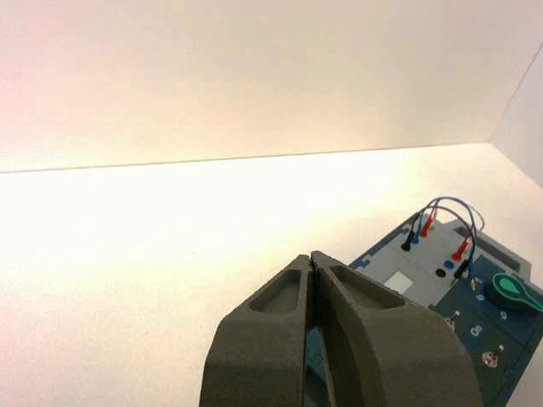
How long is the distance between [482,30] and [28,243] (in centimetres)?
92.5

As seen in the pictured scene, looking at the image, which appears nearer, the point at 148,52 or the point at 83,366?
the point at 83,366

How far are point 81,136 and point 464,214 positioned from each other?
0.746 m

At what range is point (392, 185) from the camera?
30.54 inches

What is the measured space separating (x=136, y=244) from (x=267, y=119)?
13.70 inches

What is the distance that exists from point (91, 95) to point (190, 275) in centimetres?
35.2

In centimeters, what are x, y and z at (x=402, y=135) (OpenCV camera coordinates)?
(31.3, -16.3, 86.4)

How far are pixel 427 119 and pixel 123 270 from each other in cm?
72.1

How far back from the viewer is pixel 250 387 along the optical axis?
69 millimetres

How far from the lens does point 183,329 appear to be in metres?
0.491

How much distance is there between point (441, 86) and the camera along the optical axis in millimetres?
800

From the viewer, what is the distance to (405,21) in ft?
2.233

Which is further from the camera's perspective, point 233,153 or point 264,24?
point 233,153

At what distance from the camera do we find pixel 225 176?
29.19 inches

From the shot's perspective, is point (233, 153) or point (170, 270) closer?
point (170, 270)

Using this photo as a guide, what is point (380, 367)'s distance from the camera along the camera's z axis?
68 mm

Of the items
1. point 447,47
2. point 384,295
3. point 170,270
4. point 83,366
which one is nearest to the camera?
point 384,295

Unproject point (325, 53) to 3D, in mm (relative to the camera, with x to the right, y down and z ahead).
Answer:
(101, -281, 683)

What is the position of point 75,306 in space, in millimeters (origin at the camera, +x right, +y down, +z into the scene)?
(-264, 139, 502)

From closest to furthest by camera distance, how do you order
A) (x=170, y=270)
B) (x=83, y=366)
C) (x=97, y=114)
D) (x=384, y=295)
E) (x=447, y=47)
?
(x=384, y=295)
(x=83, y=366)
(x=170, y=270)
(x=97, y=114)
(x=447, y=47)

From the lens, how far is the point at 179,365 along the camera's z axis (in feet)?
1.489

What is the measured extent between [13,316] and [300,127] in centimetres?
58.0

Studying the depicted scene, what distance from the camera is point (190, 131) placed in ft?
2.352
